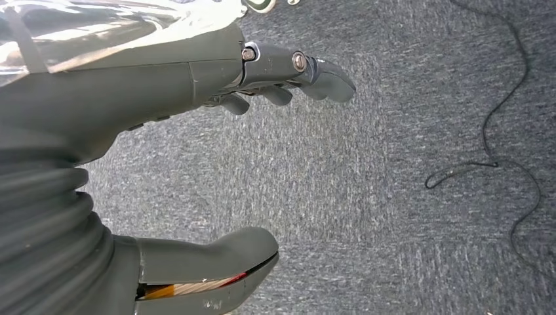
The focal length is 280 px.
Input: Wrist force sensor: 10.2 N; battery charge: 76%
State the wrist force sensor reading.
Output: The wrist force sensor reads 10.2 N.
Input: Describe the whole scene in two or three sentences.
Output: A dark grey robot hand reaches in from the left, with its fingers extended at the top and its thumb at the bottom. Shiny clear material covers part of the hand at the upper left, and orange and red strands show through an opening in the thumb. Below is a speckled grey carpet with a thin dark cable curving across its right side.
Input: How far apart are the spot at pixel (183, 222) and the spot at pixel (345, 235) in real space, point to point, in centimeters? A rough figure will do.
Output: I get 45 centimetres.
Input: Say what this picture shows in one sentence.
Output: A dark grey robotic hand is held open above a grey carpet, with a thin black cable lying on the floor to the right.
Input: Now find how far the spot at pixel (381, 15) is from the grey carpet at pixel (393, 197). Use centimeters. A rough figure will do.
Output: Around 49 centimetres.
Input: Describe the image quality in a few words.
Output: Evenly lit, slightly grainy, with bright glare at top left.
